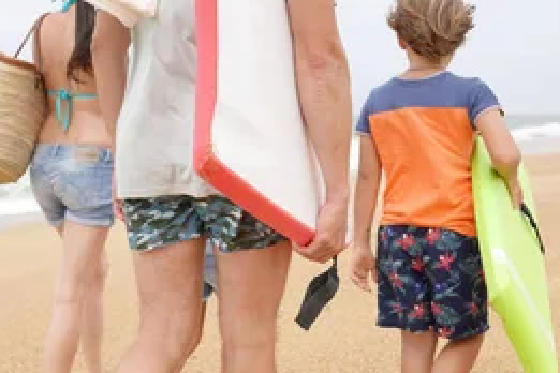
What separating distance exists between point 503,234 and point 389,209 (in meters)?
0.39

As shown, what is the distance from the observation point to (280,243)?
1880 millimetres

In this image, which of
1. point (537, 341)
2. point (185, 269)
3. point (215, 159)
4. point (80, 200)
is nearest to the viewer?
point (215, 159)

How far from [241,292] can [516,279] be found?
875mm

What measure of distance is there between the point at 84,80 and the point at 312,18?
128cm

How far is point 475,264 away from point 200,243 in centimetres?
99

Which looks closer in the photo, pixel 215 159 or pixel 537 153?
pixel 215 159

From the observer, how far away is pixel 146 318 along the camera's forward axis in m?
1.86

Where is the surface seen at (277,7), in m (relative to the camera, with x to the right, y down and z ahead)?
(-0.01, -0.39, 1.77)

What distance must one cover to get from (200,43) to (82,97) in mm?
1327

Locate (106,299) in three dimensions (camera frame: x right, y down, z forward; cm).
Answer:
(-106, 69, 486)

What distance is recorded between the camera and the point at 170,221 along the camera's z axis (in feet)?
6.00

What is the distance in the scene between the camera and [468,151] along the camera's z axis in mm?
2519

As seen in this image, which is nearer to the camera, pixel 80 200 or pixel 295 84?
pixel 295 84

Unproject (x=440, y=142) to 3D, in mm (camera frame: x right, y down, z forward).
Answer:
(489, -135, 2509)

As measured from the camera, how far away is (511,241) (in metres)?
2.41

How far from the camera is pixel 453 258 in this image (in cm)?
248

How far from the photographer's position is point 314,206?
1792 millimetres

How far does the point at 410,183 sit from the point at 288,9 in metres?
0.96

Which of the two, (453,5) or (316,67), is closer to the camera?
(316,67)

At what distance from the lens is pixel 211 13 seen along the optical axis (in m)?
1.62

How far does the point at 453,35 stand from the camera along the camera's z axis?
8.20 ft

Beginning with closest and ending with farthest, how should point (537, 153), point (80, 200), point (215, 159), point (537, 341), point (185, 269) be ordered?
point (215, 159)
point (185, 269)
point (537, 341)
point (80, 200)
point (537, 153)
